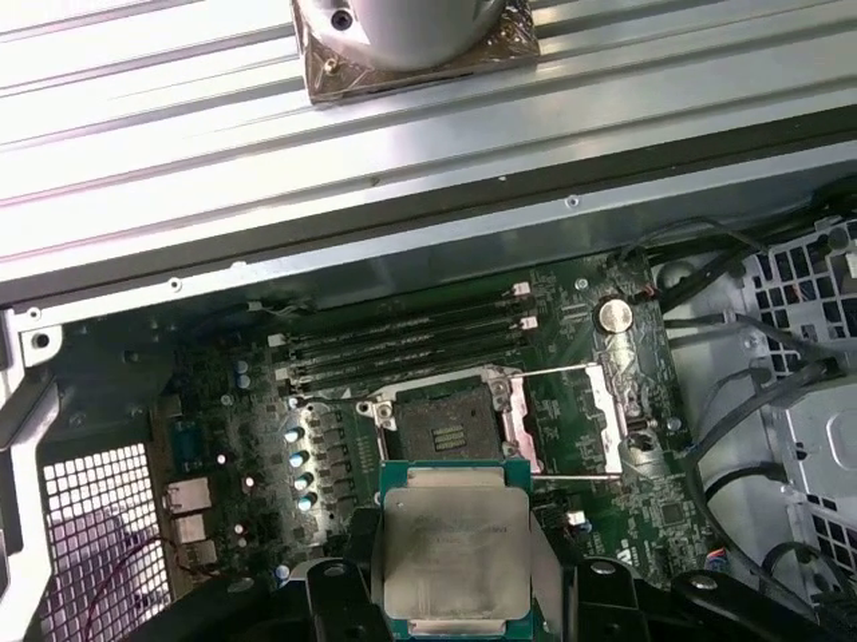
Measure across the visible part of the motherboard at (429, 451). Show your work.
Real size: about 30.2 cm
Edges: (166, 493), (682, 412)
Size in the image = sqrt((682 - 166)^2 + (493 - 412)^2) = 522 px
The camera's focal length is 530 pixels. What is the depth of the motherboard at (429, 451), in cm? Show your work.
Distance = focal length * real size / size in the image = 530 * 30.2 / 522 = 30.7 cm
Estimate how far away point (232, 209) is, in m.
0.359
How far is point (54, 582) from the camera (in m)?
0.206
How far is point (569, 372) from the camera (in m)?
0.323
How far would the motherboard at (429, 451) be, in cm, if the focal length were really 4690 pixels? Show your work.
Distance = focal length * real size / size in the image = 4690 * 30.2 / 522 = 271.3 cm
